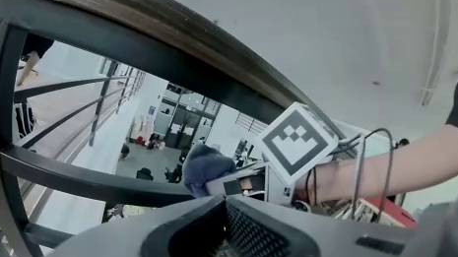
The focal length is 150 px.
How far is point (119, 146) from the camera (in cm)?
150.7
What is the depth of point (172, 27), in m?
0.140
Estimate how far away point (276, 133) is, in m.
0.163
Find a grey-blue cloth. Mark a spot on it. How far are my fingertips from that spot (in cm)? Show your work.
Where the fingertips would meet: pixel (233, 189), depth ≈ 11.0 cm
Grey-blue cloth: pixel (204, 165), depth ≈ 23.1 cm
Forward = object depth − fingertip depth = 23.1 − 11.0 = 12.1 cm
Right of the fingertips ≈ -3.9 cm
Down from the fingertips ≈ 1.8 cm
Distance = √(forward² + right² + down²) = √(12.1² + (-3.9)² + 1.8²) = 12.8 cm
